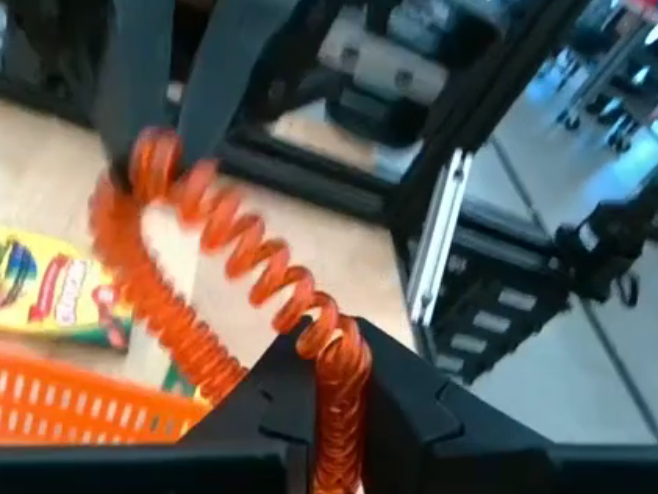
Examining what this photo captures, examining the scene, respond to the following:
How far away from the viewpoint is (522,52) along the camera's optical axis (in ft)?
1.32

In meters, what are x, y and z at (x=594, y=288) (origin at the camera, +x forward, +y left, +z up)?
(0.592, -0.294, -0.046)

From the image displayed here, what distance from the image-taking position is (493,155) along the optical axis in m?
3.31

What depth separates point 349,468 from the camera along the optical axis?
0.281 ft

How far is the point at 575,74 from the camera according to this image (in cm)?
481.5

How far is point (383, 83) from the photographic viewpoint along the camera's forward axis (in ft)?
0.56

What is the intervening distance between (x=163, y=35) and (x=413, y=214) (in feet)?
1.39

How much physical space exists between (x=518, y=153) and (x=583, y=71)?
6.058ft

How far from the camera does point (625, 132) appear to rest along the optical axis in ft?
13.71

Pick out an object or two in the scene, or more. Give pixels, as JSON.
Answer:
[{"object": "orange coiled band", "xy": [339, 369]}]

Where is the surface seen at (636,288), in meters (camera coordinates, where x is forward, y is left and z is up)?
(0.615, -0.352, -0.048)

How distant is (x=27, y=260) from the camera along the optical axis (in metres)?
0.29

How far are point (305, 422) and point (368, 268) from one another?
401 millimetres

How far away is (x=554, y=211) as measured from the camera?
120.71 inches

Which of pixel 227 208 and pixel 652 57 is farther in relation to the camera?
pixel 652 57

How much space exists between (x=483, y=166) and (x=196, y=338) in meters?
3.19

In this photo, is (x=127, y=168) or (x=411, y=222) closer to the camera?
(x=127, y=168)

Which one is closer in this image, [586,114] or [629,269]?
[629,269]
